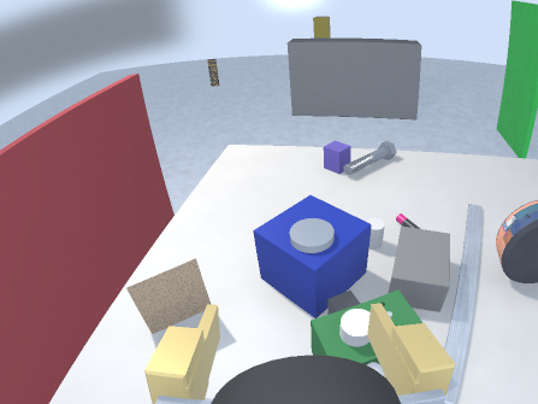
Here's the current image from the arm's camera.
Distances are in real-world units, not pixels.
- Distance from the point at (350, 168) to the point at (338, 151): 2.9 centimetres
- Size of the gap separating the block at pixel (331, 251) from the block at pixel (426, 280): 2.6 centimetres
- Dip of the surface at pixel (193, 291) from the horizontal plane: 90 degrees
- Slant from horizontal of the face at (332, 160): 90 degrees
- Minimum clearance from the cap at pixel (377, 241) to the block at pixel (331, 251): 3.0 centimetres
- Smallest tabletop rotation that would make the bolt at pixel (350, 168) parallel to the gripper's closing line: 36 degrees
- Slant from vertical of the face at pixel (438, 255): 90 degrees
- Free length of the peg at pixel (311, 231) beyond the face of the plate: 0.7 centimetres
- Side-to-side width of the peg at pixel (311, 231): 3.7 centimetres
